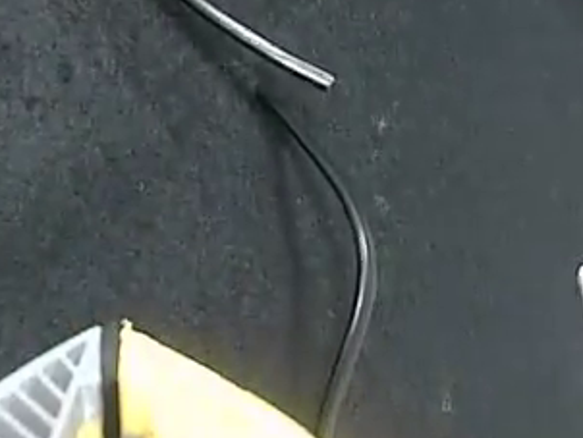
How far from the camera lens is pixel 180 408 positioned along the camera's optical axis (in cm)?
11.3

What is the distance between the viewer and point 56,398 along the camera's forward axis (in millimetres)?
110

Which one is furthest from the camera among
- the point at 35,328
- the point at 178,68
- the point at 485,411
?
the point at 485,411

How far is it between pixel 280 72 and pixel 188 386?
0.17 meters

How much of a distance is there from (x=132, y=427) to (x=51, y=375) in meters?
0.01

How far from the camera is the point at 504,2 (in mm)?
368

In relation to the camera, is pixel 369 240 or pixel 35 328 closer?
pixel 35 328

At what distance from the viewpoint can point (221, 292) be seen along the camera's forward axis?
9.41 inches

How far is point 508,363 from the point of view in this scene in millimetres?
307

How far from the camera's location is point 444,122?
32.1 cm

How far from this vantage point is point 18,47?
0.22 metres

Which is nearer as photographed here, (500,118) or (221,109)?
(221,109)

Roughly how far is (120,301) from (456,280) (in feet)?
0.42

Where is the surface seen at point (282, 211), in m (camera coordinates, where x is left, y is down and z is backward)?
(0.003, -0.002, -0.261)

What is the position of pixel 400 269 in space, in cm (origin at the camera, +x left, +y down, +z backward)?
(-3.4, 1.6, -28.6)

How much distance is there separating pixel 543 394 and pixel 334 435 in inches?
3.77

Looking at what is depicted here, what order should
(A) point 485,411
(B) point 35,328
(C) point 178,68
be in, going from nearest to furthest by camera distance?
(B) point 35,328 < (C) point 178,68 < (A) point 485,411

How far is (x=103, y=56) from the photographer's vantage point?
23.5 cm

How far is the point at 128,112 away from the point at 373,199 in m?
0.09

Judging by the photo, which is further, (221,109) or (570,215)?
(570,215)

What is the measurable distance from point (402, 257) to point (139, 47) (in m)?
0.11

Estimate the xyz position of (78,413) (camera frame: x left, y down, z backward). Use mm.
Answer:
(28, 25, -112)

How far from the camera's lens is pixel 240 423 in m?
0.11
